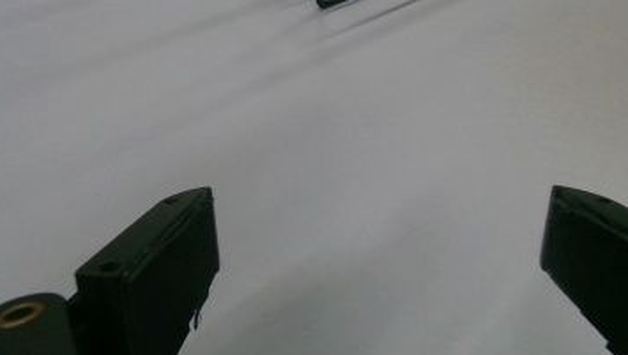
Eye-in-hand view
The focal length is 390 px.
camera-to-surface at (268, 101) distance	19 centimetres
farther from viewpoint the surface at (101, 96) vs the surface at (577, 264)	the surface at (101, 96)
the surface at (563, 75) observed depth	21 centimetres
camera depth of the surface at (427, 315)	13 centimetres
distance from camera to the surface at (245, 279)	14 centimetres
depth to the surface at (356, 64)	21 centimetres
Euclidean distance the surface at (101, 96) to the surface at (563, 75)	24 centimetres
